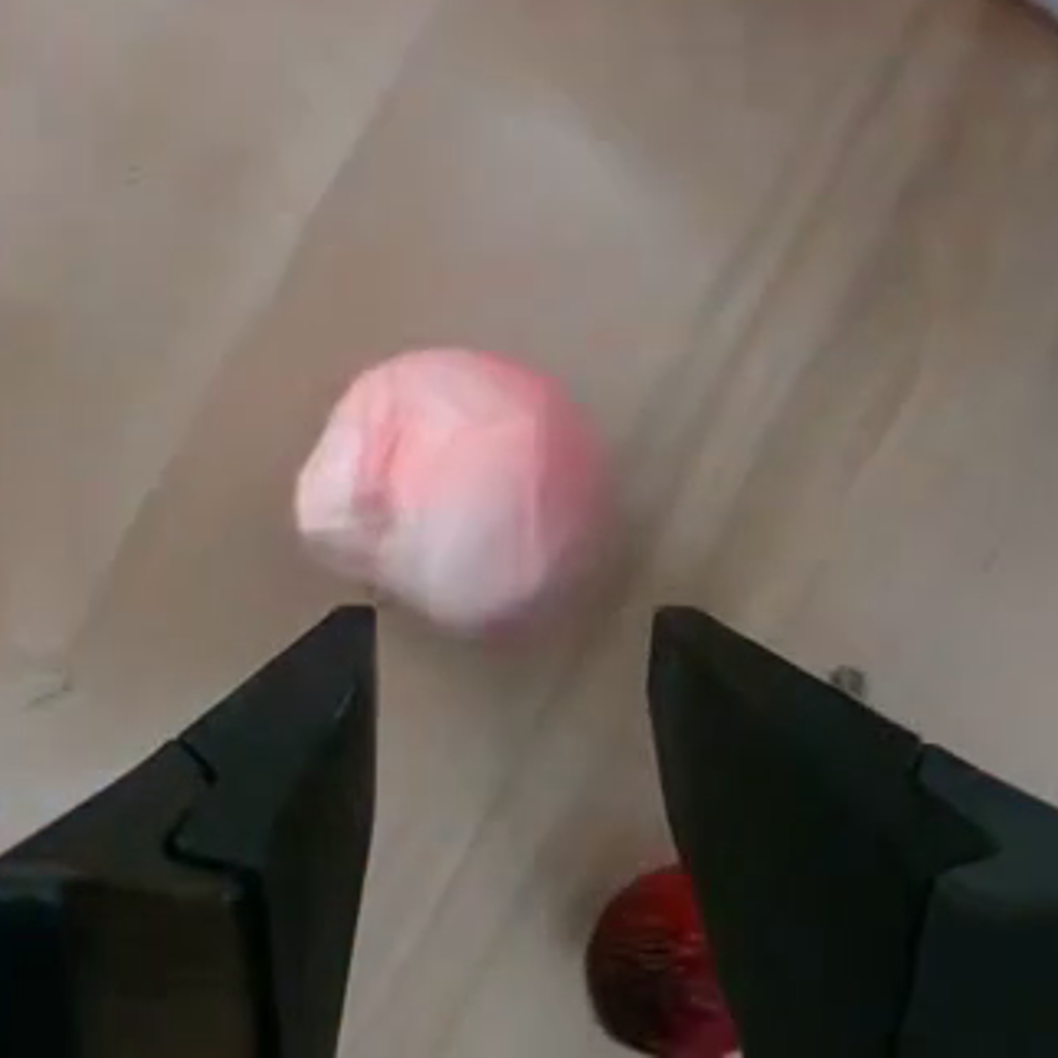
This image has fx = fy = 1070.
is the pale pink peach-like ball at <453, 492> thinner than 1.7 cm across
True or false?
false
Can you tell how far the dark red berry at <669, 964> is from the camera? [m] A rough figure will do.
0.13
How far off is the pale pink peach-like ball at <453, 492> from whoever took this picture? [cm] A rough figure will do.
12
